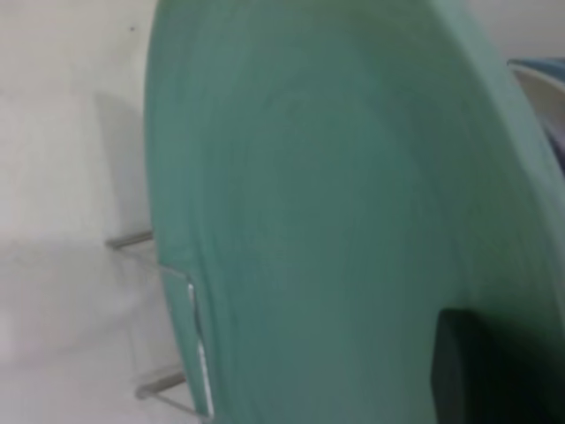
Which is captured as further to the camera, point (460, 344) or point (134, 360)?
point (134, 360)

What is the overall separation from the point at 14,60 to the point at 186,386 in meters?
0.20

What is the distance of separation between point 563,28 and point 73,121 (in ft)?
1.36

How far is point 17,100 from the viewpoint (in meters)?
0.28

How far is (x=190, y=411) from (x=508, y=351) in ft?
0.72

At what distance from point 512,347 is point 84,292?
0.24m

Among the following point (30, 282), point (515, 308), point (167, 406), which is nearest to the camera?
point (515, 308)

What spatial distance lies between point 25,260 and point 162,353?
0.303ft

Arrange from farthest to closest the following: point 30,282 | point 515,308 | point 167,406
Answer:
point 167,406 > point 30,282 > point 515,308

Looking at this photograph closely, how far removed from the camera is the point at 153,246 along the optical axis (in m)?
0.32

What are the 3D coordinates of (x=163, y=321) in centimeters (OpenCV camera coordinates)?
(-6.7, 6.1, 31.6)

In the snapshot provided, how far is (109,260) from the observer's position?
0.30 m

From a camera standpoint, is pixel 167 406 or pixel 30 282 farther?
pixel 167 406

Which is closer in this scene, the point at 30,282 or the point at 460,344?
the point at 460,344

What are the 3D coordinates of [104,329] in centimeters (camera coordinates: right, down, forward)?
(-9.6, 6.3, 29.9)

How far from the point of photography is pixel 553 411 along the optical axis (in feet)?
0.35

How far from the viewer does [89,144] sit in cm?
30.0

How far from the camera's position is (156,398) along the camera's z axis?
0.31m

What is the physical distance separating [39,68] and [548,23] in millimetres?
415

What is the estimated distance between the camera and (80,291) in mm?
294

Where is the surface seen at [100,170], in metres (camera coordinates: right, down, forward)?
(-0.099, -0.026, 0.302)

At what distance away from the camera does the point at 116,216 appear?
30.6 cm

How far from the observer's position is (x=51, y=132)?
0.29 meters
